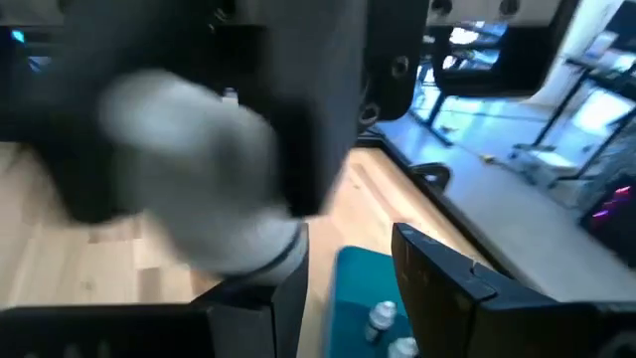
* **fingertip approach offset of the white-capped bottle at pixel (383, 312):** 5 in.
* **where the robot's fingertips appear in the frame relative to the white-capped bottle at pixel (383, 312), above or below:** Above.
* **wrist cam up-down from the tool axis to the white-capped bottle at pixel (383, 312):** Down: 6 in.
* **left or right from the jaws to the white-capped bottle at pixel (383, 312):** Right.
